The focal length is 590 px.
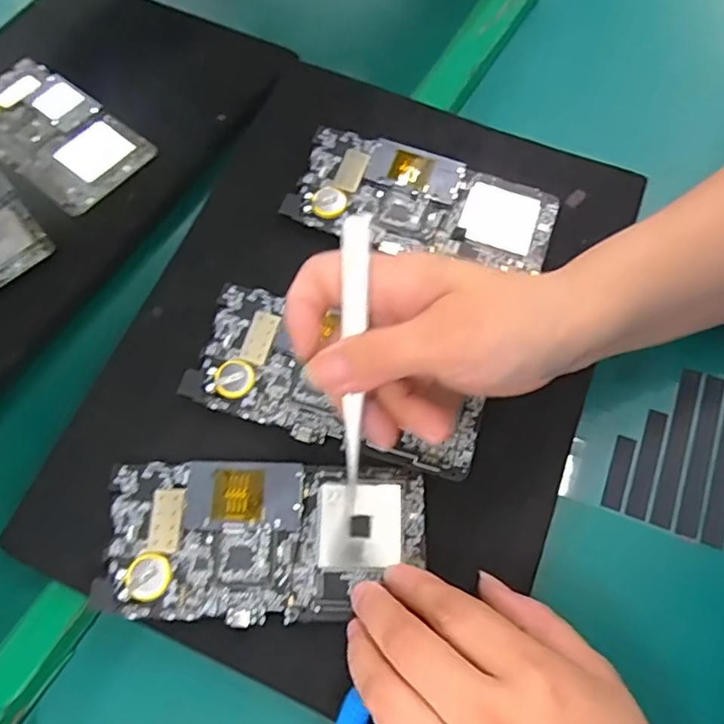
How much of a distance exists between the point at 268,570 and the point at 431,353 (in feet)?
0.452

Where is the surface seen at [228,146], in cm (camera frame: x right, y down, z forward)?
(-9.0, -14.5, 39.5)

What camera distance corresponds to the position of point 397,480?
0.299 metres

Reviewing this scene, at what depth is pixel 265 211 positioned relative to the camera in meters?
0.367

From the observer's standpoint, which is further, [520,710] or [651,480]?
[651,480]

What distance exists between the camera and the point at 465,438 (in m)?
0.307

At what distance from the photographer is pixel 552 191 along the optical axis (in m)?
0.363

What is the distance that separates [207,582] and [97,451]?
0.337 feet

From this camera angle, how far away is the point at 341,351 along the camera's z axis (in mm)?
234

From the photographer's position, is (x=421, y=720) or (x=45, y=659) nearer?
(x=421, y=720)

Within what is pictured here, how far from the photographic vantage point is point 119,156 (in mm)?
390

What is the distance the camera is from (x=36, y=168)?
0.390 m

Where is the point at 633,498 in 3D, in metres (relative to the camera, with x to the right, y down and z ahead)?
(0.140, 0.070, 0.301)

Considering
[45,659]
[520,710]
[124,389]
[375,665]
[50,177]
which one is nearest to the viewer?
[520,710]

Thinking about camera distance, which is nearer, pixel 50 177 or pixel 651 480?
pixel 651 480

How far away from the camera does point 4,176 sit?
39.0 centimetres

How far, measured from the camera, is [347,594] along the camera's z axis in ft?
0.915

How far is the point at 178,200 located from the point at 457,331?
247mm

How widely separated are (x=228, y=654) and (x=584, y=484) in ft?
0.647

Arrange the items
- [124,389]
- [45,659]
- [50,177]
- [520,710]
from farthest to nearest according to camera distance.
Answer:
[50,177], [124,389], [45,659], [520,710]

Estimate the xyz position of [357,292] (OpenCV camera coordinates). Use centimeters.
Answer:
(-0.2, -2.9, 24.6)

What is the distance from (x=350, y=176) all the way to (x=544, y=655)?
0.273 m

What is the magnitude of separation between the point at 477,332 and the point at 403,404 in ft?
0.155
